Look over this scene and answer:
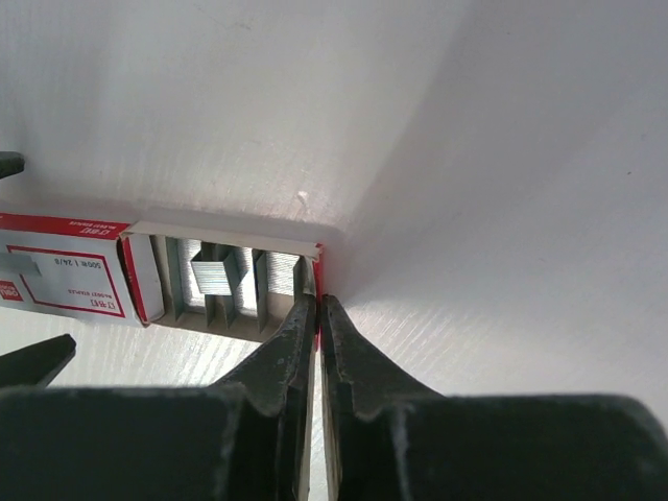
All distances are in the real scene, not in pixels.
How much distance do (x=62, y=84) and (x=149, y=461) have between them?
0.467 ft

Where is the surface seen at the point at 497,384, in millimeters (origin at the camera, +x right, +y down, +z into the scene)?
(55, 45, 153)

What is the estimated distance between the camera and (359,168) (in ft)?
0.41

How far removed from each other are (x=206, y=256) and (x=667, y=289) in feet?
0.44

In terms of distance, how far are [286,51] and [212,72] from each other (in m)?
0.02

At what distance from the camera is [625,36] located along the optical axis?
0.10 metres

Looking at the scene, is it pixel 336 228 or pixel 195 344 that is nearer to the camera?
pixel 336 228

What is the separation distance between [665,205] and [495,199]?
4.1 centimetres

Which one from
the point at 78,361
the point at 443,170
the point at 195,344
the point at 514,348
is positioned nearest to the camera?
the point at 443,170

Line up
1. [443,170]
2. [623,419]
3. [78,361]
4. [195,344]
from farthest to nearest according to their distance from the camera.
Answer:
[78,361]
[195,344]
[443,170]
[623,419]

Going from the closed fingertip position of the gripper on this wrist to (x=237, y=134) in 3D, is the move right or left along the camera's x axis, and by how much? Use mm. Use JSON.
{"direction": "left", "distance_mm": 22}

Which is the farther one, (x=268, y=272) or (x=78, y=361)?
(x=78, y=361)

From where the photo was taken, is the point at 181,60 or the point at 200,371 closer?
the point at 181,60

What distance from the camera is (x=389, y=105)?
0.12 metres

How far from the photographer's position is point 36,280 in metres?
0.16

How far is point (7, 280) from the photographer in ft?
0.53

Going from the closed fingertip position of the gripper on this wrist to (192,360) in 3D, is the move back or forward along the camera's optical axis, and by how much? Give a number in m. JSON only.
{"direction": "forward", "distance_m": 0.032}

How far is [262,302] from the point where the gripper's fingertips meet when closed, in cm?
1.8

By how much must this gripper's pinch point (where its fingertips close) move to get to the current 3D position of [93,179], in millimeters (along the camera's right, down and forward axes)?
(-76, -42, 0)

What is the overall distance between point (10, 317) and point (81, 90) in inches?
4.82

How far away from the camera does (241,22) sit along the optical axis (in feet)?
0.38

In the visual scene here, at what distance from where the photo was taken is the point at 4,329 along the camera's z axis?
7.98 inches

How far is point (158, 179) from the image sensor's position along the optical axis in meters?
0.14

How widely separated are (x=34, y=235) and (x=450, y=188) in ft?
0.44

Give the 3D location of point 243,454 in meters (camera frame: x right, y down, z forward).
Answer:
(-0.006, 0.015, 0.032)

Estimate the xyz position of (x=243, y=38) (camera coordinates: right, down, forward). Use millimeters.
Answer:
(-24, -56, 116)

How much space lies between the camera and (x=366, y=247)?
0.455 feet
